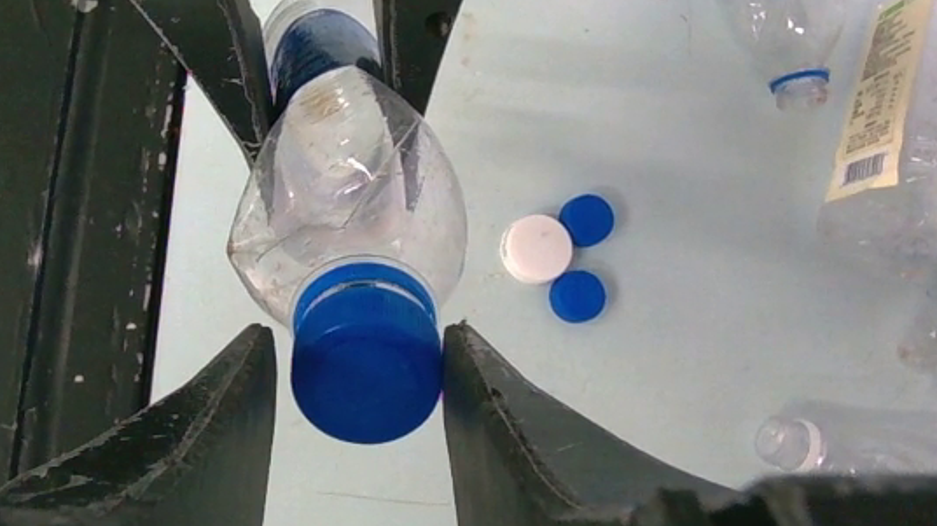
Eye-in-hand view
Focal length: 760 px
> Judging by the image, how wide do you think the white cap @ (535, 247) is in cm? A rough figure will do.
About 4 cm, judging by the image.
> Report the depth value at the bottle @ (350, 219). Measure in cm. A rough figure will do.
Its depth is about 17 cm.
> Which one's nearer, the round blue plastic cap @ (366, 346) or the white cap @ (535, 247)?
That's the round blue plastic cap.
